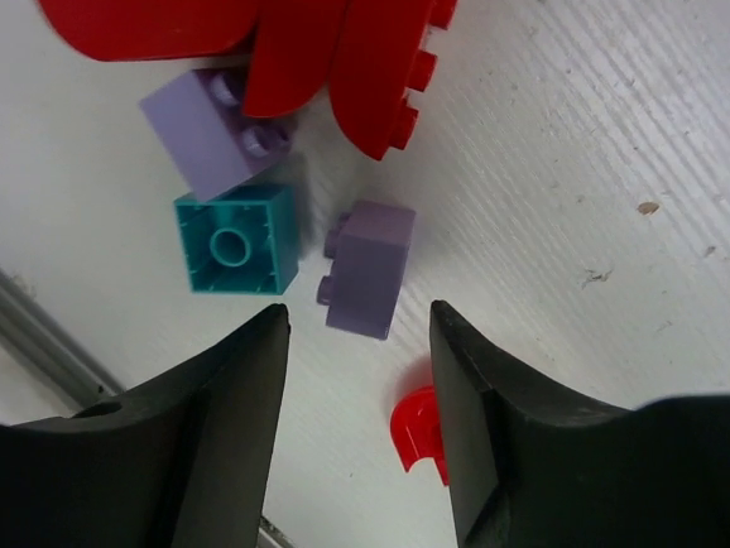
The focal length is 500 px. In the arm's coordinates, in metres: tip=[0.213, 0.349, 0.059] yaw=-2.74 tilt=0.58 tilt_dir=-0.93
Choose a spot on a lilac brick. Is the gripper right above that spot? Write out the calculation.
Lilac brick: at (371, 264)
Spot straight below the gripper: (359, 311)
Error right in the image ~ 0.004 m
Error up in the image ~ 0.016 m
Image right, in the arm's axes = (cos(yaw), sin(yaw)) = (cos(-2.74), sin(-2.74)) = (-0.920, -0.391)
Image up, in the arm's axes = (-sin(yaw), cos(yaw)) = (0.391, -0.920)
Move = error right * image right + error up * image up = 0.004 * (-0.920, -0.391) + 0.016 * (0.391, -0.920) = (0.003, -0.016) m
Target = tip + move = (0.213, 0.349) + (0.003, -0.016) = (0.216, 0.333) m
Distance to move = sqrt(0.003**2 + (-0.016)**2) = 0.016 m
Lined up (within 0.02 m)? 0.016 < 0.02, so yes
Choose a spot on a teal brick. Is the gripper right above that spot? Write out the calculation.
Teal brick: at (235, 243)
Spot straight below the gripper: (359, 311)
Error right in the image ~ -0.043 m
Error up in the image ~ 0.017 m
Image right, in the arm's axes = (cos(yaw), sin(yaw)) = (cos(-2.74), sin(-2.74)) = (-0.920, -0.391)
Image up, in the arm's axes = (-sin(yaw), cos(yaw)) = (0.391, -0.920)
Move = error right * image right + error up * image up = -0.043 * (-0.920, -0.391) + 0.017 * (0.391, -0.920) = (0.046, 0.001) m
Target = tip + move = (0.213, 0.349) + (0.046, 0.001) = (0.259, 0.350) m
Distance to move = sqrt(0.046**2 + 0.001**2) = 0.046 m
Lined up (within 0.02 m)? 0.046 >= 0.02, so no
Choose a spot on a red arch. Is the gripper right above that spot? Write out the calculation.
Red arch: at (414, 437)
Spot straight below the gripper: (359, 311)
Error right in the image ~ 0.015 m
Error up in the image ~ -0.061 m
Image right, in the arm's axes = (cos(yaw), sin(yaw)) = (cos(-2.74), sin(-2.74)) = (-0.920, -0.391)
Image up, in the arm's axes = (-sin(yaw), cos(yaw)) = (0.391, -0.920)
Move = error right * image right + error up * image up = 0.015 * (-0.920, -0.391) + (-0.061) * (0.391, -0.920) = (-0.038, 0.050) m
Target = tip + move = (0.213, 0.349) + (-0.038, 0.050) = (0.175, 0.399) m
Distance to move = sqrt((-0.038)**2 + 0.050**2) = 0.063 m
Lined up (within 0.02 m)? 0.063 >= 0.02, so no
